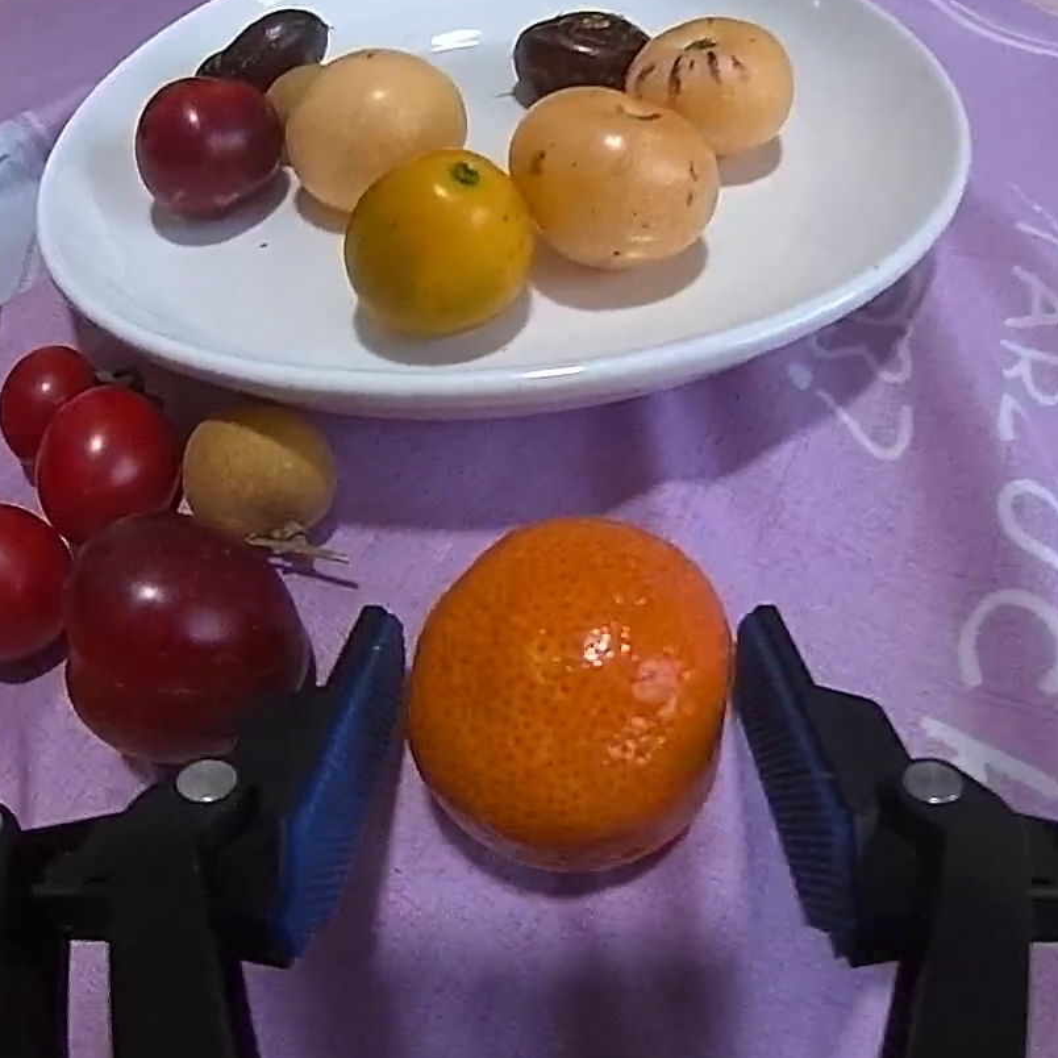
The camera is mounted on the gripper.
Estimate the distance between the camera and the large orange. A rough figure will do. Reply in plain English.
Answer: Its depth is about 10 cm.
Measure how far the dark red plum at (x=178, y=632) and the small tan fruit at (x=258, y=467) are from each other. A rough figure will do. Reply in plain English.
Answer: approx 4 cm
Quick one: is the large orange under 2 cm wide? Yes or no?
Answer: No.
From the camera's point of view, which is nearer: the dark red plum or the small tan fruit? Reply in plain English.
Answer: The dark red plum, by the look of it.
